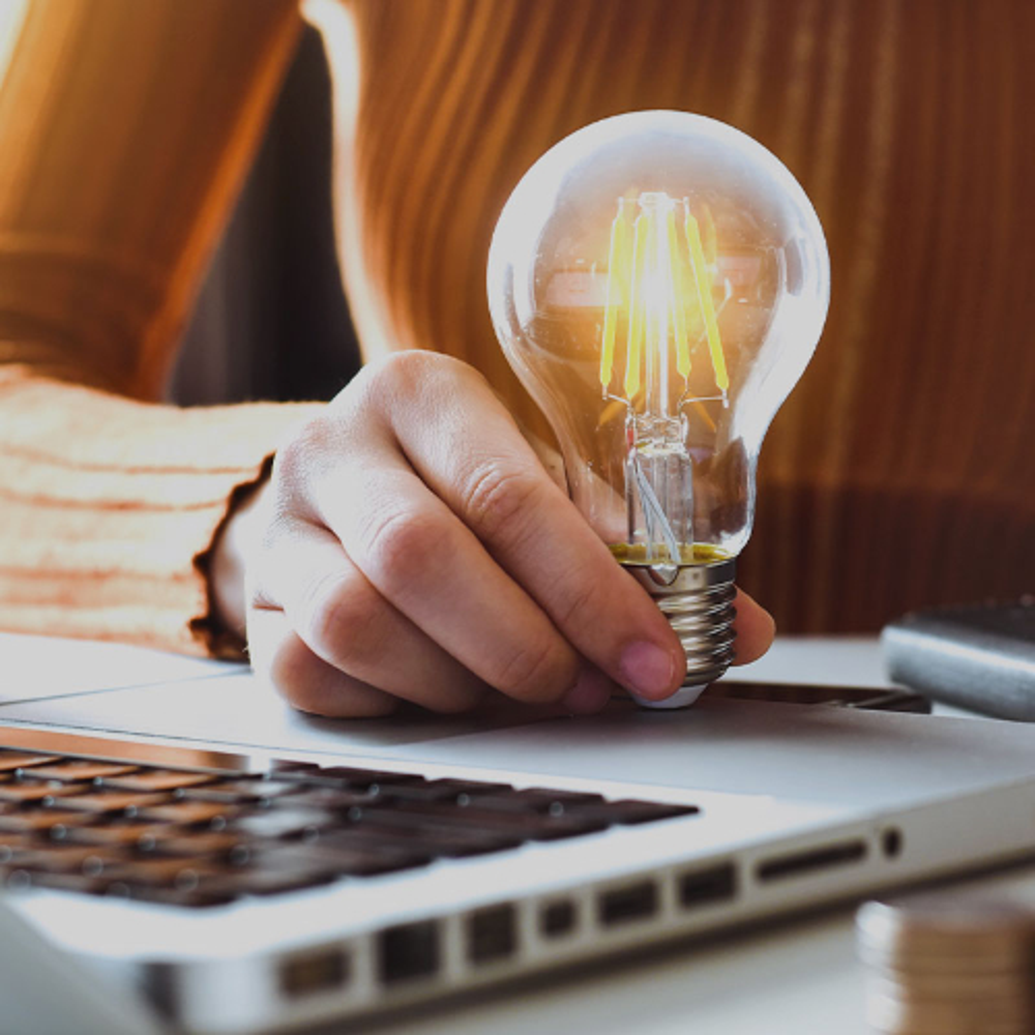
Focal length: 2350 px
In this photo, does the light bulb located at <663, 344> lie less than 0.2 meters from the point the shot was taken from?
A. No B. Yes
A.
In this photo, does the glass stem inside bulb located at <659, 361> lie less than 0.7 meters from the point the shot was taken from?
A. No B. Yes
B.
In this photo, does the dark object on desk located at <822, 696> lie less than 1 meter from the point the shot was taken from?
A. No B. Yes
B.
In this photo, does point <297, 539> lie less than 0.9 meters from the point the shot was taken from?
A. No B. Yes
B.
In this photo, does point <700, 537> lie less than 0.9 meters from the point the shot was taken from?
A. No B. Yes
B.
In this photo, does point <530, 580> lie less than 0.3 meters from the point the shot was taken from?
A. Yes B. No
B.
